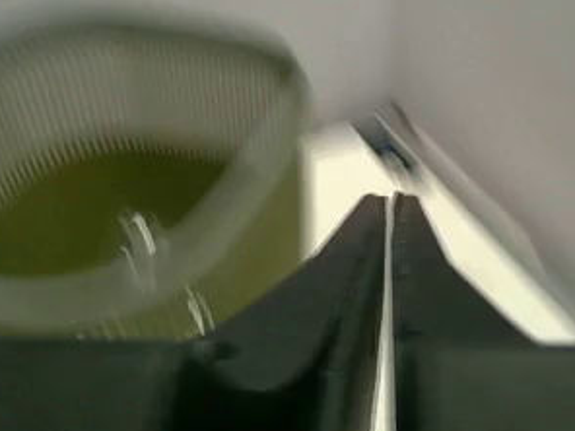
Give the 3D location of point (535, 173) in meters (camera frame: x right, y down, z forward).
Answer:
(0.243, -0.040, 0.725)

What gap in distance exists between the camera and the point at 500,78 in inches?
28.54

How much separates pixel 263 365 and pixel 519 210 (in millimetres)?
743

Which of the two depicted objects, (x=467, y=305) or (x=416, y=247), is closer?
(x=467, y=305)

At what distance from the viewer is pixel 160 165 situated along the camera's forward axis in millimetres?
621

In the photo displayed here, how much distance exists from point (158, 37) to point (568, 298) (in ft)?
1.447

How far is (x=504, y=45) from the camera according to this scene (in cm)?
69.8

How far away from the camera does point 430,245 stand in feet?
0.379

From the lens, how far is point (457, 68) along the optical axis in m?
0.794

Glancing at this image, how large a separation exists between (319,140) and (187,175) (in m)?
0.319

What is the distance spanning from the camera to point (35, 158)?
0.597 m

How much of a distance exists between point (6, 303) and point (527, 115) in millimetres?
497

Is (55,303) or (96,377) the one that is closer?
(96,377)

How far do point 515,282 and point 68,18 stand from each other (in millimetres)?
459

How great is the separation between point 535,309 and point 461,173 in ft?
0.669

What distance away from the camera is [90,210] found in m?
0.642

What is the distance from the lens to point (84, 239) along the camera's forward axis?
2.121ft

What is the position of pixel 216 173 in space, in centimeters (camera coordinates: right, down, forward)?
(-5.2, -3.3, 60.2)

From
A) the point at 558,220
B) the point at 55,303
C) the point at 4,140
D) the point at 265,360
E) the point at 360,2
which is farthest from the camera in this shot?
the point at 360,2

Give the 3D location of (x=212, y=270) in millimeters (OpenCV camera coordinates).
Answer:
(-37, 28, 417)

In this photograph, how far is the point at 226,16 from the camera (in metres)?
0.804

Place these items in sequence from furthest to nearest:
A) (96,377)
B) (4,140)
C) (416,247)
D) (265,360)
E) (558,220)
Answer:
(558,220), (4,140), (416,247), (265,360), (96,377)

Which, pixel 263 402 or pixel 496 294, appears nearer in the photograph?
pixel 263 402
